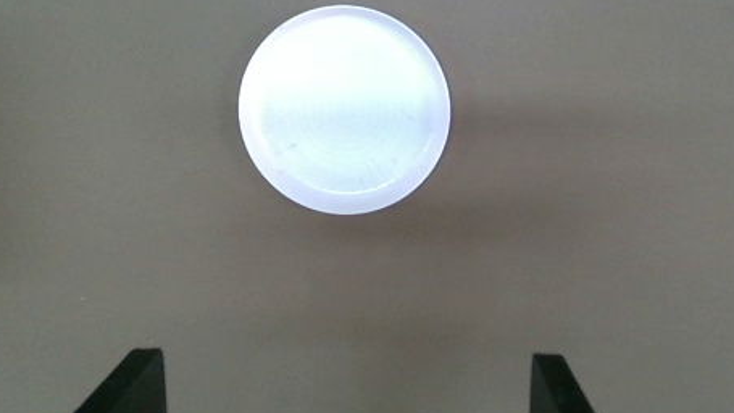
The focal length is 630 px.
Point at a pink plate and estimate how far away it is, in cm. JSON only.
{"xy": [346, 108], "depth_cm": 55.5}
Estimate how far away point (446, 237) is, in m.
0.58
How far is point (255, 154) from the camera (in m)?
0.56
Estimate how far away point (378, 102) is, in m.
0.55
